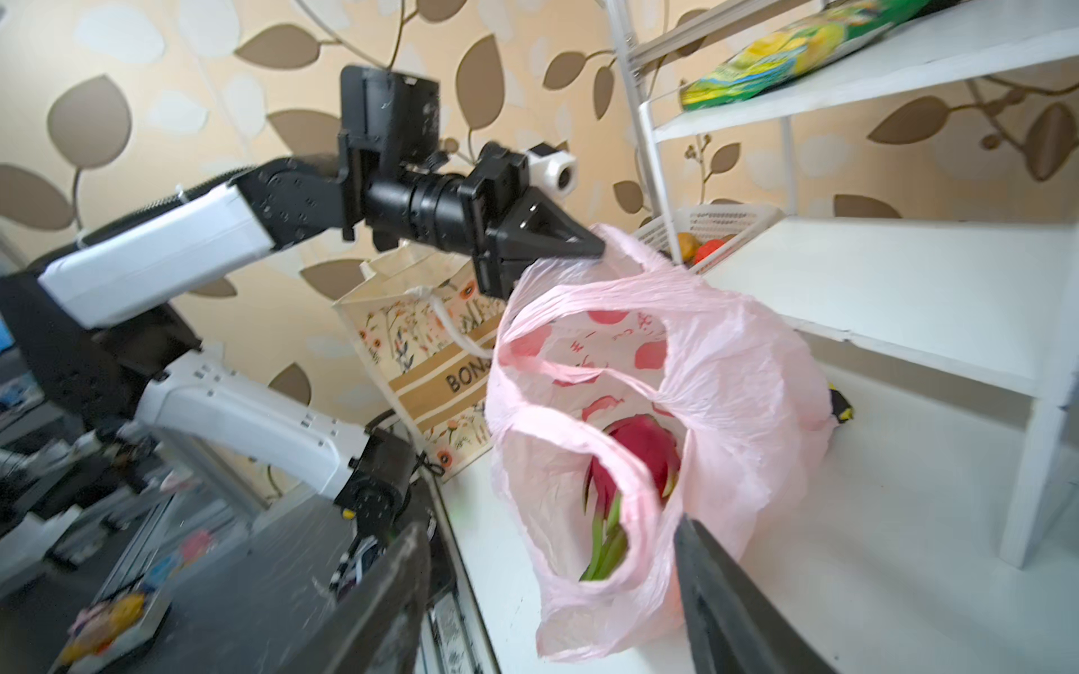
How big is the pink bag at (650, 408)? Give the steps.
Real size ≈ 22.7 cm
Edge pixels: (540, 622), (712, 288)
Size in pixels = sqrt((712 - 540)^2 + (622 - 288)^2) = 376 px
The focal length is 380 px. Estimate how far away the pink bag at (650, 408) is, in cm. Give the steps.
Depth = focal length * real size / size in pixels = 380 * 22.7 / 376 = 22.9 cm
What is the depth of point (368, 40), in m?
0.60
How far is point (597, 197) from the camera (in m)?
0.87
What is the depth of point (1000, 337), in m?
0.25
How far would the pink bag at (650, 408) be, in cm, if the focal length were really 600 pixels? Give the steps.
Depth = focal length * real size / size in pixels = 600 * 22.7 / 376 = 36.2 cm
